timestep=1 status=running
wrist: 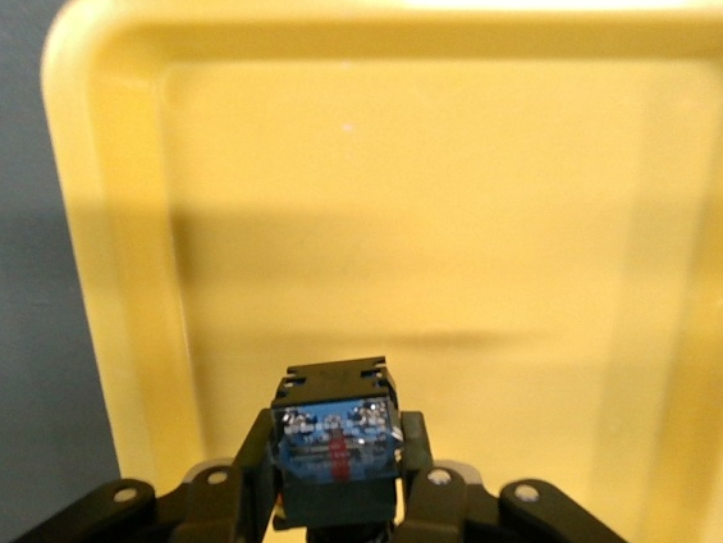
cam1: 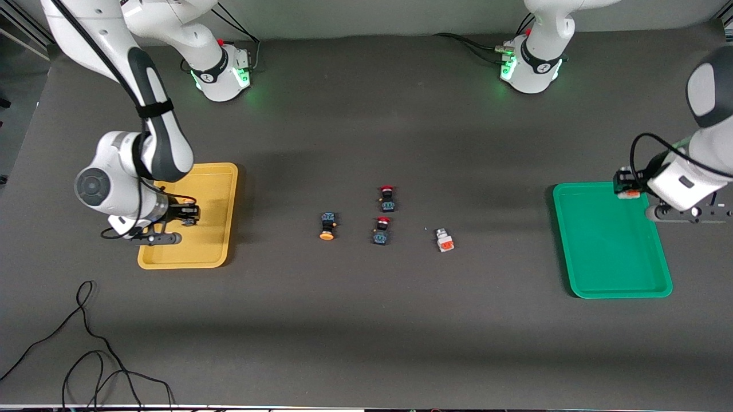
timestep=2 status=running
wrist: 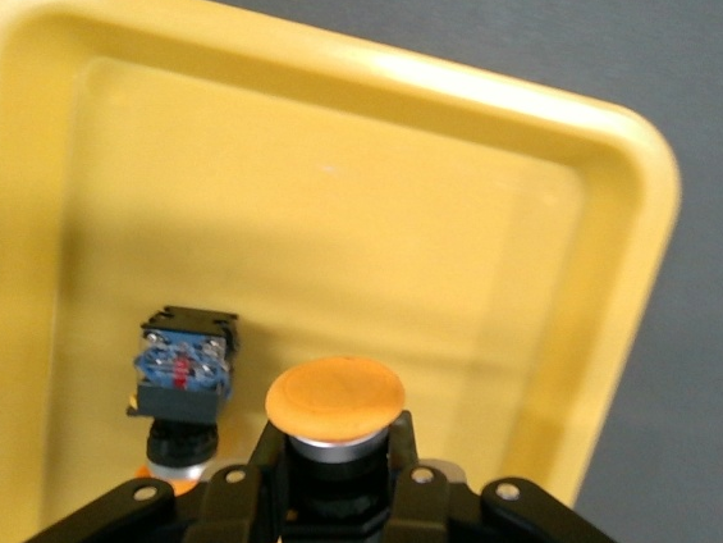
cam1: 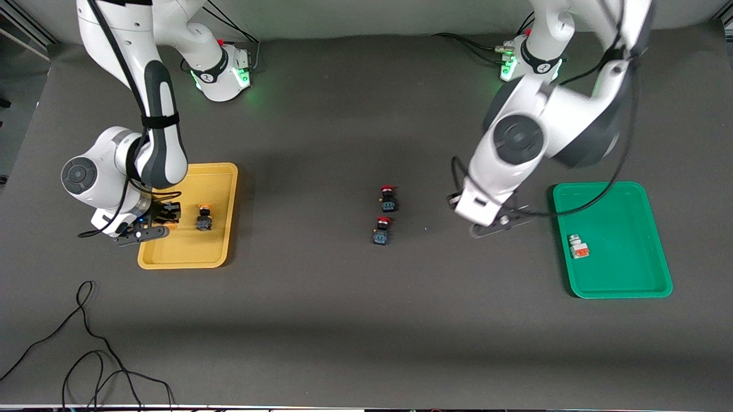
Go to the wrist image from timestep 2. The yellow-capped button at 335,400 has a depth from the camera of 13.8 cm.
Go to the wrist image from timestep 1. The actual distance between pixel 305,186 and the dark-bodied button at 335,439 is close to 10.2 cm.
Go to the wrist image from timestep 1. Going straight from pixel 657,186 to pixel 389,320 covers 12.2 cm.
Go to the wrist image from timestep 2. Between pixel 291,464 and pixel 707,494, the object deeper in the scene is pixel 707,494.
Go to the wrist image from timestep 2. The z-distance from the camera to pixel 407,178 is 21.1 cm.
